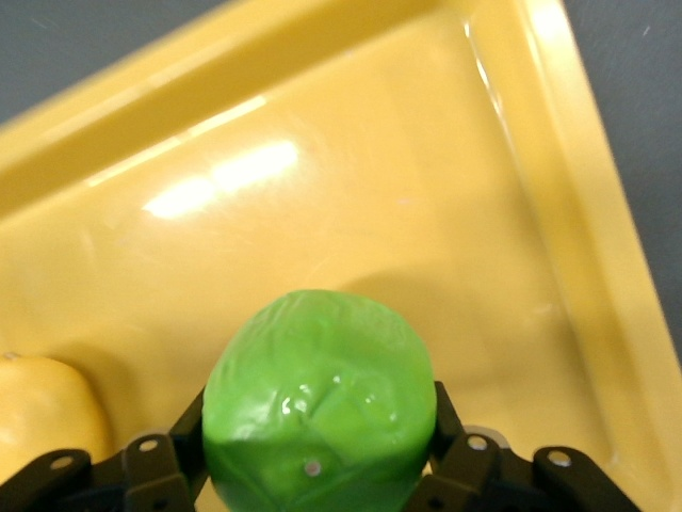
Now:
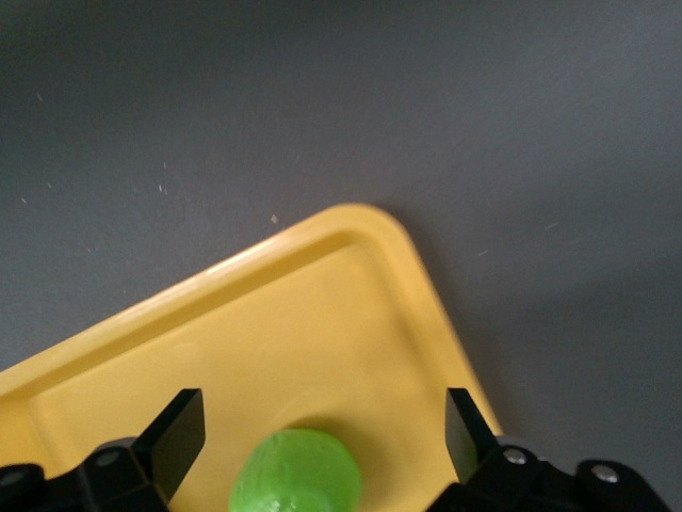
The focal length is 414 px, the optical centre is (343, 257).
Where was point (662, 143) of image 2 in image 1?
out of view
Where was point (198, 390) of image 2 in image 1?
on the gripper
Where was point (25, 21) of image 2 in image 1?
out of view
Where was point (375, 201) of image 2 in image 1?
out of view
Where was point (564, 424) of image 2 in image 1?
out of view
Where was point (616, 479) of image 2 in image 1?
on the gripper
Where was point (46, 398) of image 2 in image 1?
out of view
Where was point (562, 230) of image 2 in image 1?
out of view
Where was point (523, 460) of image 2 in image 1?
on the gripper
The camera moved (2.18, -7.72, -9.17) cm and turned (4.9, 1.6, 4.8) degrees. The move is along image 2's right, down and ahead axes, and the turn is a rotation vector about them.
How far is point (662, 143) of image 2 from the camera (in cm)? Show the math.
Same point in image 1: out of view, so can't triangulate
Estimated depth ≈ 23.8 cm
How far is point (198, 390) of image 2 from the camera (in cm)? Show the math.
Same point in image 1: it moves with the camera, so can't triangulate
Estimated depth ≈ 14.9 cm
